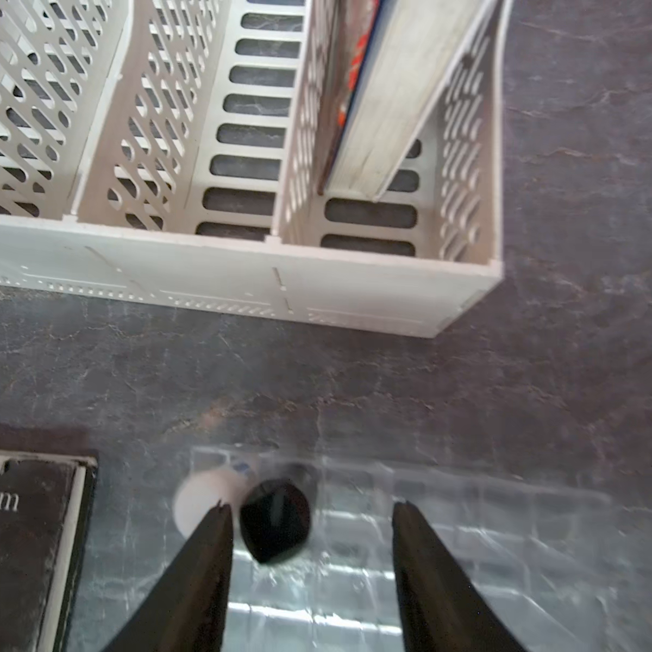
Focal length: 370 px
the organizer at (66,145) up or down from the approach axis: up
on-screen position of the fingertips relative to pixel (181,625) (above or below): above
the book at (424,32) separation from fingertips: 158 mm
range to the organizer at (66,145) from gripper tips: 260 mm
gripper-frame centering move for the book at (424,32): right by 41 mm, up by 115 mm
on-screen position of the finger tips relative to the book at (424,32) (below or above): below
